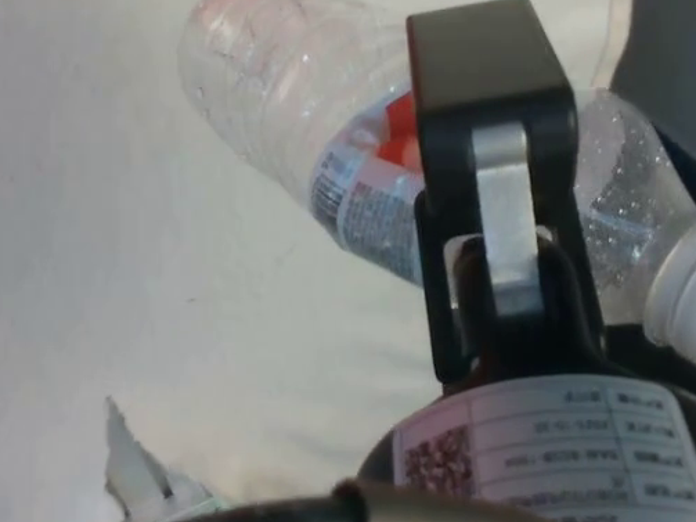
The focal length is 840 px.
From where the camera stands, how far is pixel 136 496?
28.72 inches

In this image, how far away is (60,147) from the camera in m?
0.49

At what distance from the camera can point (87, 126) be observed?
19.15 inches

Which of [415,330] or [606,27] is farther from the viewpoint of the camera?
[415,330]

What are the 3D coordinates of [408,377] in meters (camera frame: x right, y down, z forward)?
(0.057, 0.109, 0.787)

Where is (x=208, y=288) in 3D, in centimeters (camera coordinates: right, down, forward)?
(-10.1, 2.0, 60.9)

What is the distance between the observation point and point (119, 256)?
1.826 ft

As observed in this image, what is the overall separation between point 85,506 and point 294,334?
227 millimetres

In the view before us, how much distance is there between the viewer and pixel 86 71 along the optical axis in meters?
0.47

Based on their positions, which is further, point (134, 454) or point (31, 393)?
point (134, 454)

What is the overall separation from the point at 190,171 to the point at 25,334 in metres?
0.16

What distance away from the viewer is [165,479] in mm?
740

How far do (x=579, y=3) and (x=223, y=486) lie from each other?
1.663 ft

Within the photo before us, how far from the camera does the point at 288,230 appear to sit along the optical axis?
0.60m

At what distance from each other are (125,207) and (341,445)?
376 mm

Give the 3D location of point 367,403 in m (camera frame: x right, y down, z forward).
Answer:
(0.018, 0.134, 0.788)

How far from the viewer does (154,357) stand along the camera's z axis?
24.85 inches

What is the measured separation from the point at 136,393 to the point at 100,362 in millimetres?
49

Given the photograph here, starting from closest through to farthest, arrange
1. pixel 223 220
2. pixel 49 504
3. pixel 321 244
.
pixel 223 220 < pixel 321 244 < pixel 49 504

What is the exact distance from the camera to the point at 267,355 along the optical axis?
2.241 feet

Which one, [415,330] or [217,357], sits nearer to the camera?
[217,357]

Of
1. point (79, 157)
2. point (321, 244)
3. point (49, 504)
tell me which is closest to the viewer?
point (79, 157)

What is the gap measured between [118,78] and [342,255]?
0.23 metres
